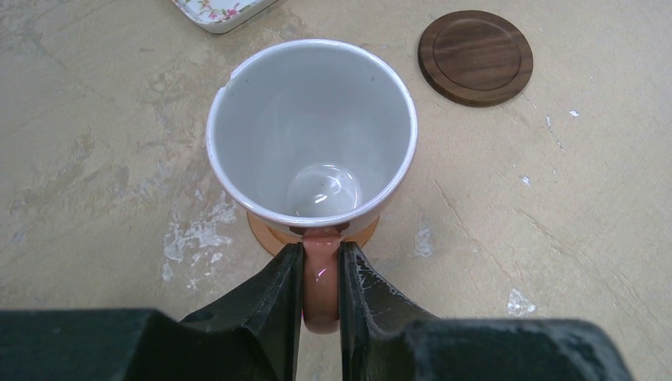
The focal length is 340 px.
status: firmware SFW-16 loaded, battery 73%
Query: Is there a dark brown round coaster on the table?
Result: Yes, a dark wooden one.
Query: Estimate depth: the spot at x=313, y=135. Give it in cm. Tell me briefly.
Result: 18.1cm or so.
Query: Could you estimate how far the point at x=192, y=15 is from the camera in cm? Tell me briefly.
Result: 28.5cm from the camera.
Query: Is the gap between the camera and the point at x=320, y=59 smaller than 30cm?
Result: yes
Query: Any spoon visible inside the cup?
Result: No, no spoon in it.
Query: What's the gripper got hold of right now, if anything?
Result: It's at the reddish-brown handle of a white-lined cup, with a finger on each side.
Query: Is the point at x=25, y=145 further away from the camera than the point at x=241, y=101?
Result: yes
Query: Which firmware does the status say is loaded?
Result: SFW-16
